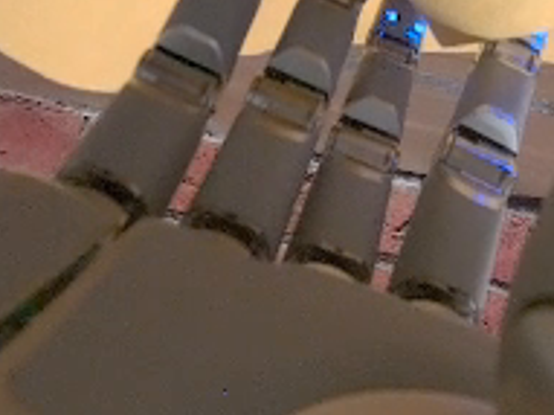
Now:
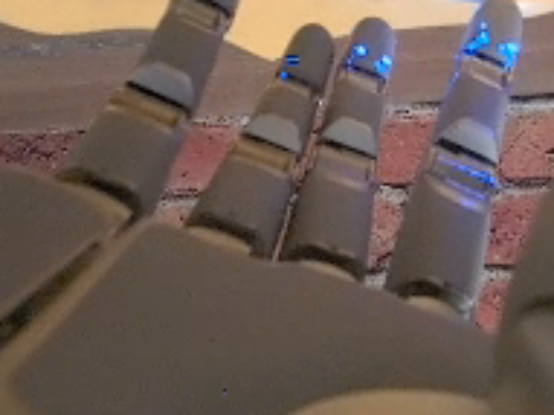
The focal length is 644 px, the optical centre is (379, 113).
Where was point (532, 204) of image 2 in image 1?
hidden
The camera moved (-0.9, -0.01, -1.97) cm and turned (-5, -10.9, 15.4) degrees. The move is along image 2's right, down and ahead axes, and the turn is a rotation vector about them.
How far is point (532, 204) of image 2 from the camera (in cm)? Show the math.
Same point in image 1: hidden, so can't triangulate
Depth by eye ≈ 55.0 cm
